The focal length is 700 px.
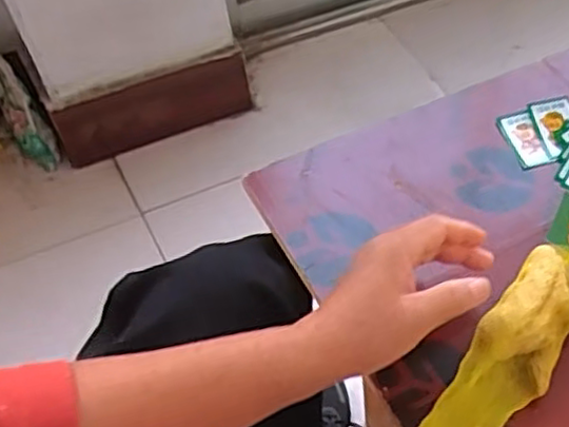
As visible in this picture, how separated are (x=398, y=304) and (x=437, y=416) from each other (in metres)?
0.078

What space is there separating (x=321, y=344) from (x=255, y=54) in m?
1.106

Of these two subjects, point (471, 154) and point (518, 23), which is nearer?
point (471, 154)

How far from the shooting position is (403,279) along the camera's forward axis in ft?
1.327

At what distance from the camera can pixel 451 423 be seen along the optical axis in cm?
40.6

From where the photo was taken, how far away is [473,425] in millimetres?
407

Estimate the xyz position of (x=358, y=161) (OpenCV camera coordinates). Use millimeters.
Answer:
(63, -41, 581)

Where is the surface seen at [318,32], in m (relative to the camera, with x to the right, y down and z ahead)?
(0.077, -0.356, 1.464)

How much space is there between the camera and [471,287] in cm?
40.8

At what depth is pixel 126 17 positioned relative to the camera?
1.225m

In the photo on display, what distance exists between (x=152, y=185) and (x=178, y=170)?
58 millimetres

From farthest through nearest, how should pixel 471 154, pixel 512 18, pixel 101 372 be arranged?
pixel 512 18 → pixel 471 154 → pixel 101 372

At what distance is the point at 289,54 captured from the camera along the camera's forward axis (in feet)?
4.767

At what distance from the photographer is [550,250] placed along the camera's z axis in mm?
456

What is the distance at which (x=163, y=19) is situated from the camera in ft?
3.949

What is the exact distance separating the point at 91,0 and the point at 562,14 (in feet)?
3.428

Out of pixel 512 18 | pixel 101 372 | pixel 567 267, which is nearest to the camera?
pixel 101 372

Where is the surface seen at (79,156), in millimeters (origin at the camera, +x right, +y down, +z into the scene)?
(-330, -87, 1268)

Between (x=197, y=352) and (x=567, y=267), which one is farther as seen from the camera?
(x=567, y=267)

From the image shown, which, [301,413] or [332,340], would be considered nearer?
[332,340]

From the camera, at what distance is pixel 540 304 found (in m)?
0.429

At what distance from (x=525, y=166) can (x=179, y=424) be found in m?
0.351

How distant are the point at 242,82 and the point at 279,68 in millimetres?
190
